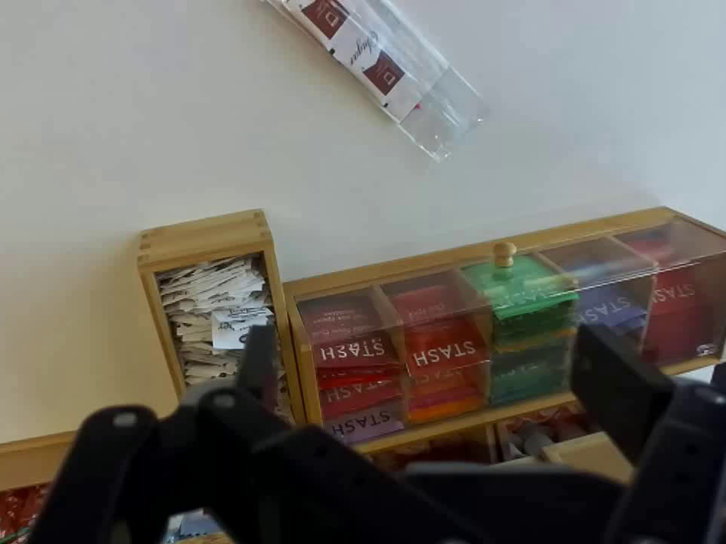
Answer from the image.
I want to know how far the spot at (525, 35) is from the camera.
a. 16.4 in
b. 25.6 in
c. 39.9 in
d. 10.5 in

a. 16.4 in

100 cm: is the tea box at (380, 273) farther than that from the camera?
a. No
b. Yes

a. No

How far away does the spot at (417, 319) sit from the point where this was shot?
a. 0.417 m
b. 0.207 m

a. 0.417 m

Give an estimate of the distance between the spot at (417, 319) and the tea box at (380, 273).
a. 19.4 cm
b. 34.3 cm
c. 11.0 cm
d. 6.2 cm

d. 6.2 cm

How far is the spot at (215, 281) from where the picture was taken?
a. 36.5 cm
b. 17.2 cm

a. 36.5 cm

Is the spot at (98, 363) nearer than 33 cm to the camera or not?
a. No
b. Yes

a. No

